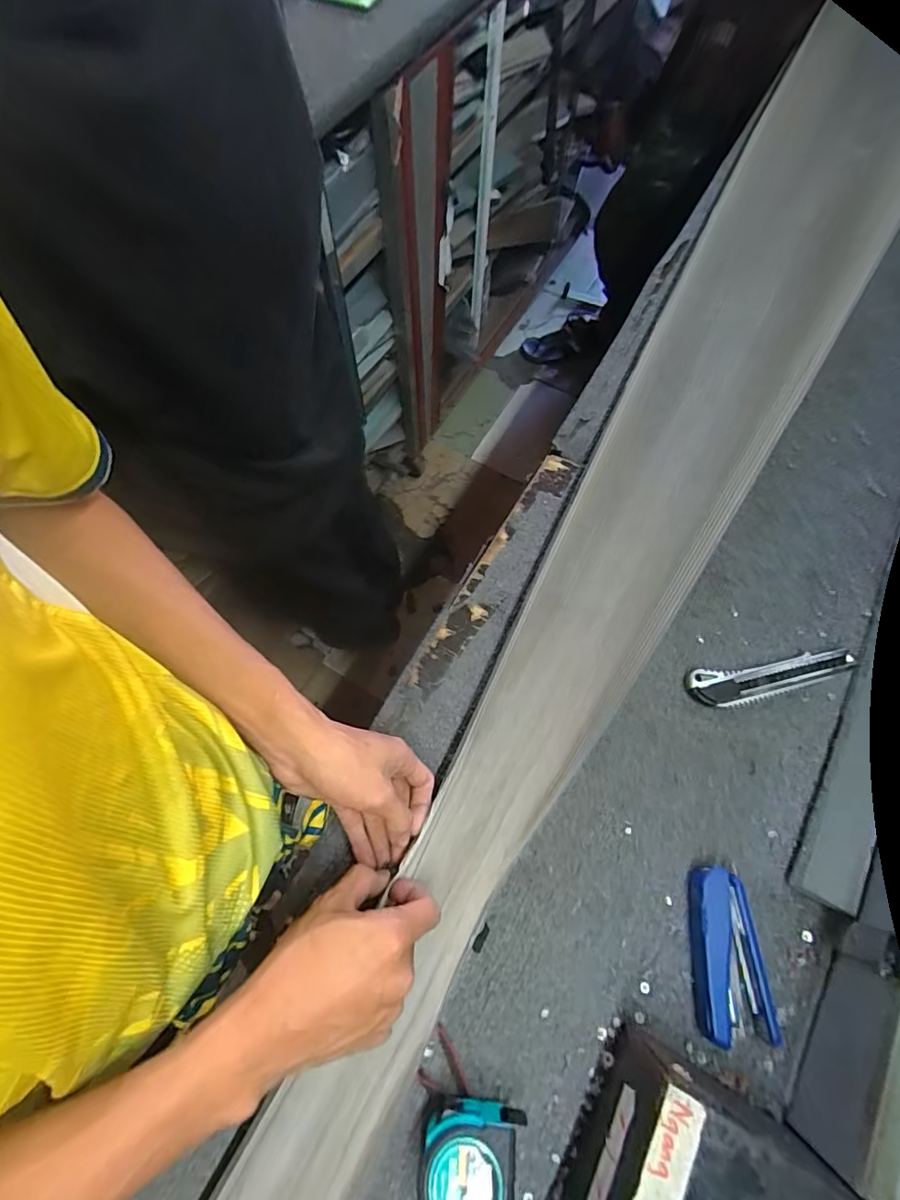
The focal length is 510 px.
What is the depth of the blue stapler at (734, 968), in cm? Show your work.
Edge pixels: (690, 869), (732, 1045)
Real span parallel to the image plane ≈ 13.5 cm
Span in pixels = √((732 - 690)² + (1045 - 869)²) = 181 px
Distance = focal length · real span / span in pixels = 510 · 13.5 / 181 = 38.0 cm
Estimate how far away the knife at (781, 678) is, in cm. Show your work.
Edge pixels: (684, 690), (856, 665)
Real span parallel to the image plane ≈ 15.6 cm
Span in pixels = √((856 - 684)² + (690 - 665)²) = 174 px
Distance = focal length · real span / span in pixels = 510 · 15.6 / 174 = 45.7 cm
